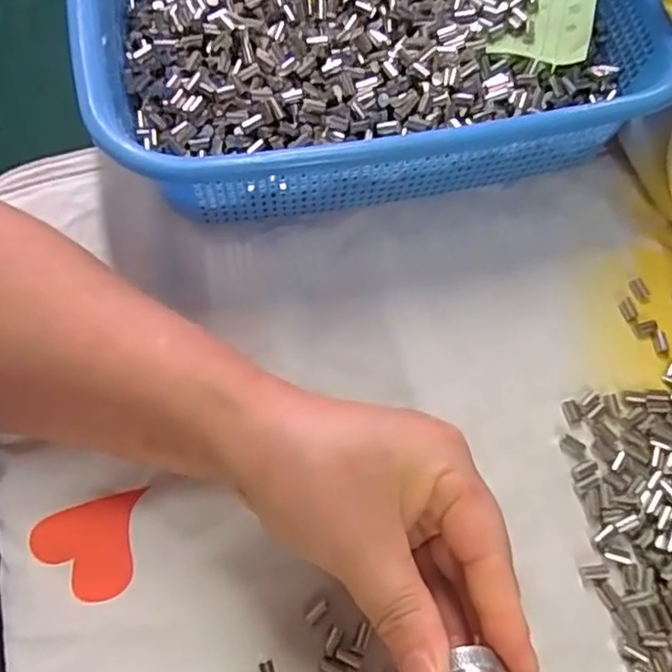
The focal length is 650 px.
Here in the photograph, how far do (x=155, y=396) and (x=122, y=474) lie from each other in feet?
0.235

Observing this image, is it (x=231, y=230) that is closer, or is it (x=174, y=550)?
(x=174, y=550)

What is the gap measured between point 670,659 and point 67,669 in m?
0.237

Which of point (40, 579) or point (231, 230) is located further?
point (231, 230)

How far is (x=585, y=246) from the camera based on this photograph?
33.6cm

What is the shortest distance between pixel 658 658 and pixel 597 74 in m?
0.281

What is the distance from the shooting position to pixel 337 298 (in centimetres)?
31.9

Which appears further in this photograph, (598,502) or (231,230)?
(231,230)

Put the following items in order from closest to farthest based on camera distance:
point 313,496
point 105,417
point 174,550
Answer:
point 313,496
point 105,417
point 174,550

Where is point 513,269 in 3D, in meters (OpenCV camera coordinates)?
(0.091, -0.034, 0.331)

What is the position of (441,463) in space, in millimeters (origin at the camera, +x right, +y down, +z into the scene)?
(35, 42, 217)

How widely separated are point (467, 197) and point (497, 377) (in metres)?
0.102

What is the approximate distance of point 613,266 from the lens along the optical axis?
1.089ft

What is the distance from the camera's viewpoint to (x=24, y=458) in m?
0.288

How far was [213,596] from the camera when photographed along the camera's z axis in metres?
0.269

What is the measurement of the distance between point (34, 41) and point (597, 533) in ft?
1.379

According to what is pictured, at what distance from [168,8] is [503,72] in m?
0.178

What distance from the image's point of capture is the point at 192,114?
319 millimetres

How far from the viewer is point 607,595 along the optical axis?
271mm

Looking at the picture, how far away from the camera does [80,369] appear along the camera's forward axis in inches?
9.32

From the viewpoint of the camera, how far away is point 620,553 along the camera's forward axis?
277 mm

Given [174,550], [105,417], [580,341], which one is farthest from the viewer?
[580,341]

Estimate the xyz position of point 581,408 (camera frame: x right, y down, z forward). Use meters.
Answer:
(0.115, 0.034, 0.303)
